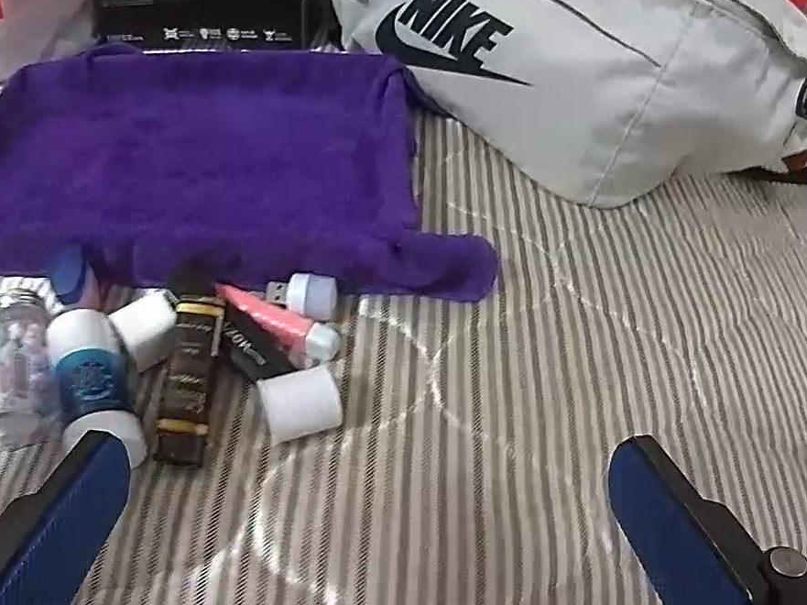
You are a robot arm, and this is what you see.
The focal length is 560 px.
> If the box drawn around the blue-and-white tube near (x=93, y=377) is expanded until it covers the pink tube near (x=277, y=326) too, which vertical edge of the box stays where it was, the right or left one?
left
> Is a small cleared corner of the counter enough for the white cylinder near (x=301, y=404) if it's enough for the grey Nike bag near (x=579, y=19)?
yes
> To lose sight of the black-and-gold box near (x=187, y=386) as quickly as possible by panning, which way should the camera go, left or right?
right
> To correct an aim that landed on the blue-and-white tube near (x=93, y=377) when the pink tube near (x=277, y=326) was the target, which way in the image should it move, left or right?
right
> Which side of centre would the purple towel-lined tray near (x=194, y=166) appear on in a copy of this photo wrongly mirrored left-to-right once, right or left?
right
